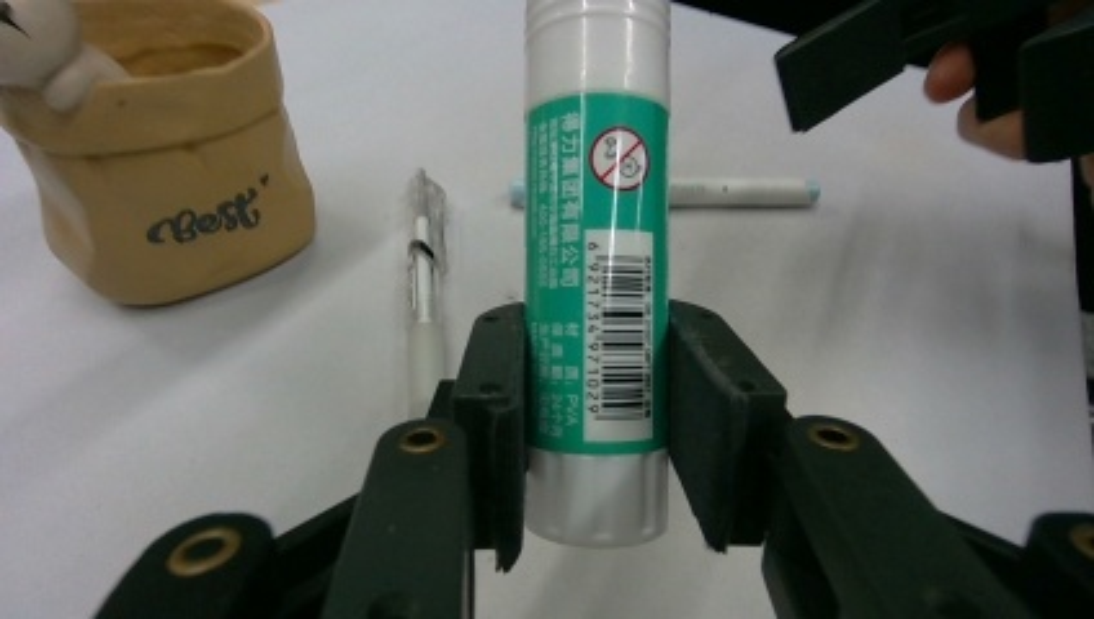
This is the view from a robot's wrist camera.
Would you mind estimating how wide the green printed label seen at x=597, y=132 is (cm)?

2.1 centimeters

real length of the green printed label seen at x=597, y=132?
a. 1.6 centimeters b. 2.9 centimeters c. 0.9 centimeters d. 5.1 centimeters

d.

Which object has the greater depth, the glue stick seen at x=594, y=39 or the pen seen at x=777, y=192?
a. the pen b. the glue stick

a.

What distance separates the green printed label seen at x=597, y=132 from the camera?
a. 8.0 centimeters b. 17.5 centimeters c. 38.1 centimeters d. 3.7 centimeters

a.

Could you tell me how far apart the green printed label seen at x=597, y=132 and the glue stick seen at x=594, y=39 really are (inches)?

0.5 inches

